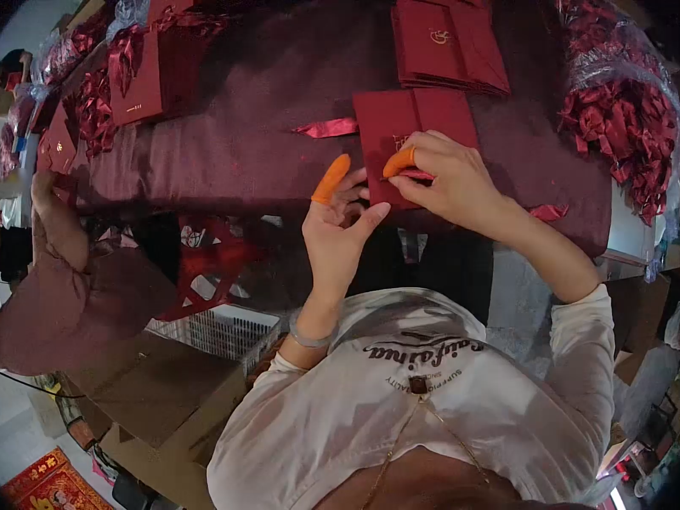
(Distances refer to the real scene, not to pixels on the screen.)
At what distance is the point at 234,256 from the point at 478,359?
3.683ft

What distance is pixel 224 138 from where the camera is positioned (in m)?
0.308

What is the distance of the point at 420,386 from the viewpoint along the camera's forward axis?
240 millimetres

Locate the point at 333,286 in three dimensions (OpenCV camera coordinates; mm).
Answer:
(-6, 34, 278)

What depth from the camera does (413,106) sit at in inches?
10.07

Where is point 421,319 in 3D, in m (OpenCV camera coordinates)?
(0.131, 0.102, 0.393)

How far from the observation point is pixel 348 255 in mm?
267

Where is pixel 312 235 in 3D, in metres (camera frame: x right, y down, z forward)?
(-0.028, -0.020, 0.265)

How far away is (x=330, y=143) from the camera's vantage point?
0.291 m

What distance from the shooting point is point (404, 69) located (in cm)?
24.0

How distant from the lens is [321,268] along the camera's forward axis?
0.898 ft

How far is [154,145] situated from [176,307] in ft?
1.955

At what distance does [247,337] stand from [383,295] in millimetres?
936

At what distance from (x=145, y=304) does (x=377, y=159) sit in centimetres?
76.8

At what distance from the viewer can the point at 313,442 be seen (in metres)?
0.178

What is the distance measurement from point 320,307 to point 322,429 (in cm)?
13.9

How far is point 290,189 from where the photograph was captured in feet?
1.008

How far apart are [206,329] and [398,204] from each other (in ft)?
4.321
